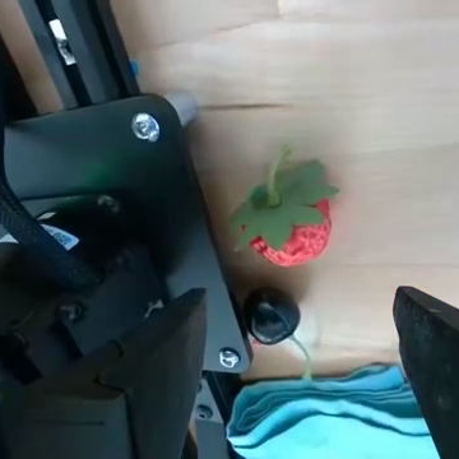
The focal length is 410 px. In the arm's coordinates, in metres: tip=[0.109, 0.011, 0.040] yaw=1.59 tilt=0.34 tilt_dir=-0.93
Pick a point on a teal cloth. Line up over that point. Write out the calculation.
Teal cloth: pixel (337, 411)
Spot straight below the gripper: (317, 218)
Error right in the image ~ 0.018 m
Error up in the image ~ -0.106 m
Image right, in the arm's axes = (cos(yaw), sin(yaw)) = (cos(1.59), sin(1.59)) = (-0.019, 1.000)
Image up, in the arm's axes = (-sin(yaw), cos(yaw)) = (-1.000, -0.019)
Move = error right * image right + error up * image up = 0.018 * (-0.019, 1.000) + (-0.106) * (-1.000, -0.019) = (0.106, 0.020) m
New position = tip + move = (0.109, 0.011) + (0.106, 0.020) = (0.215, 0.031) m
Distance to move = sqrt(0.106**2 + 0.020**2) = 0.108 m
Lined up already (within 0.02 m)? 0.108 >= 0.02, so no
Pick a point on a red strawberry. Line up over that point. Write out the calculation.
Red strawberry: pixel (290, 226)
Spot straight below the gripper: (317, 218)
Error right in the image ~ -0.009 m
Error up in the image ~ -0.003 m
Image right, in the arm's axes = (cos(yaw), sin(yaw)) = (cos(1.59), sin(1.59)) = (-0.019, 1.000)
Image up, in the arm's axes = (-sin(yaw), cos(yaw)) = (-1.000, -0.019)
Move = error right * image right + error up * image up = -0.009 * (-0.019, 1.000) + (-0.003) * (-1.000, -0.019) = (0.003, -0.009) m
New position = tip + move = (0.109, 0.011) + (0.003, -0.009) = (0.112, 0.002) m
Distance to move = sqrt(0.003**2 + (-0.009)**2) = 0.009 m
Lined up already (within 0.02 m)? 0.009 < 0.02, so yes
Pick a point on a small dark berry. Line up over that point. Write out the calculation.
Small dark berry: pixel (269, 318)
Spot straight below the gripper: (317, 218)
Error right in the image ~ -0.017 m
Error up in the image ~ -0.054 m
Image right, in the arm's axes = (cos(yaw), sin(yaw)) = (cos(1.59), sin(1.59)) = (-0.019, 1.000)
Image up, in the arm's axes = (-sin(yaw), cos(yaw)) = (-1.000, -0.019)
Move = error right * image right + error up * image up = -0.017 * (-0.019, 1.000) + (-0.054) * (-1.000, -0.019) = (0.054, -0.016) m
New position = tip + move = (0.109, 0.011) + (0.054, -0.016) = (0.163, -0.005) m
Distance to move = sqrt(0.054**2 + (-0.016)**2) = 0.056 m
Lined up already (within 0.02 m)? 0.056 >= 0.02, so no
